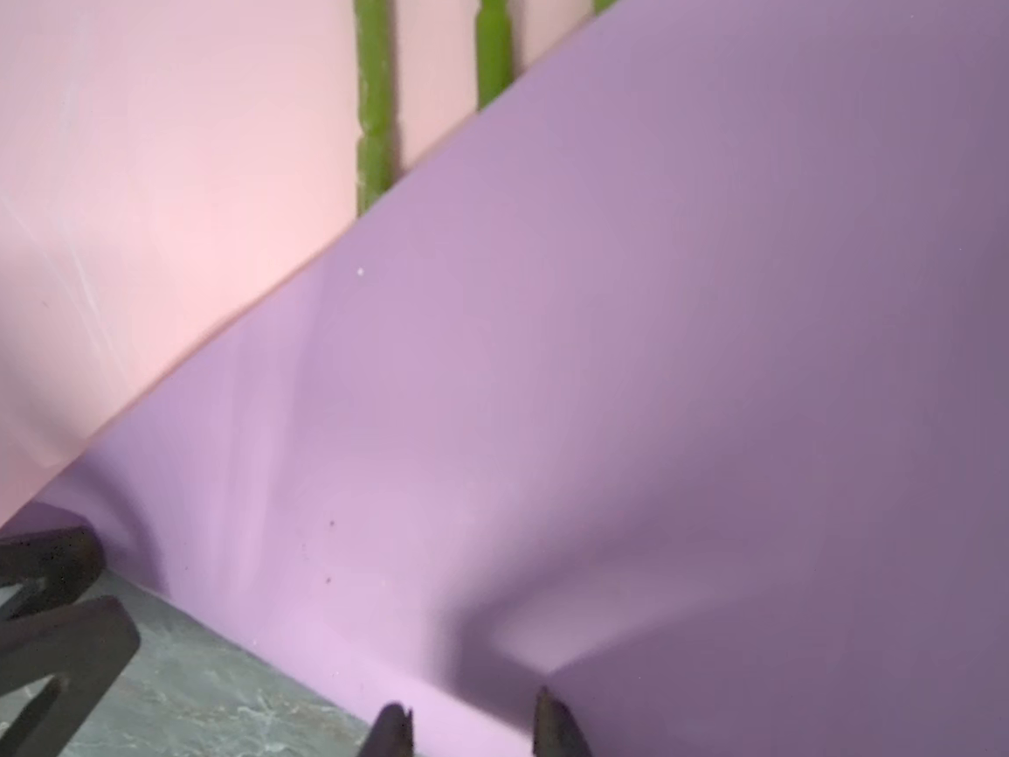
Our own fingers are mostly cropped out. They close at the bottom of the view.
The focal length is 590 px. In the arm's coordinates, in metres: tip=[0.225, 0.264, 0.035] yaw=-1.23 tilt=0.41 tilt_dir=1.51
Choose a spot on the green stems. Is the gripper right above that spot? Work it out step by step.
Green stems: pixel (369, 77)
Where the gripper would land: (494, 672)
Offset right in the picture ≈ -0.021 m
Offset up in the picture ≈ 0.093 m
Picture right, in the arm's axes = (cos(yaw), sin(yaw)) = (cos(-1.23), sin(-1.23)) = (0.334, -0.942)
Picture up, in the arm's axes = (-sin(yaw), cos(yaw)) = (0.942, 0.334)
Move = offset right * picture right + offset up * picture up = -0.021 * (0.334, -0.942) + 0.093 * (0.942, 0.334) = (0.081, 0.051) m
Goal = tip + move = (0.225, 0.264) + (0.081, 0.051) = (0.306, 0.315) m
Distance to move = sqrt(0.081^2 + 0.051^2) = 0.096 m
Lined up (within 0.02 m)? 0.096 >= 0.02, so no
